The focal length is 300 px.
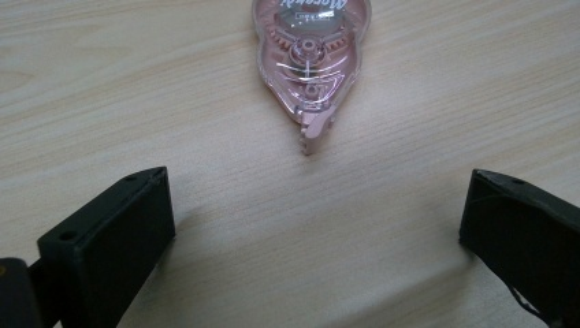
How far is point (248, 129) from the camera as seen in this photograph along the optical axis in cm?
11.5

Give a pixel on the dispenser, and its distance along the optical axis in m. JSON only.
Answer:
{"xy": [311, 62], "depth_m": 0.117}

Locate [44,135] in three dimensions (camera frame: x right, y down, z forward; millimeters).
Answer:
(-96, -11, 115)

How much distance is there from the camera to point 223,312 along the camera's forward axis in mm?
88

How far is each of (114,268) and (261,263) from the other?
43 mm

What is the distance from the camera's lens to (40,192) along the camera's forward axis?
0.344 ft

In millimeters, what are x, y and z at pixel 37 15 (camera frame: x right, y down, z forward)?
(-124, -73, 145)

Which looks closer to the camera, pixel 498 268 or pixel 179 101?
pixel 498 268

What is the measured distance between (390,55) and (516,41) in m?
0.060

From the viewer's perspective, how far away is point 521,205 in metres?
0.067

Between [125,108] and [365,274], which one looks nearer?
[365,274]

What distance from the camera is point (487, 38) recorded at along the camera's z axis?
136mm

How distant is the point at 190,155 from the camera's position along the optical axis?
0.111 m

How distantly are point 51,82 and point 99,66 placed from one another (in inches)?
0.80

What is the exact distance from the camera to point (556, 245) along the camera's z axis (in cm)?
6.1

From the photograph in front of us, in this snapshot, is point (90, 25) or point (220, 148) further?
point (90, 25)

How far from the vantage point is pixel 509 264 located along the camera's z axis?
7.1cm

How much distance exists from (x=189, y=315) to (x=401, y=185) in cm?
8.1
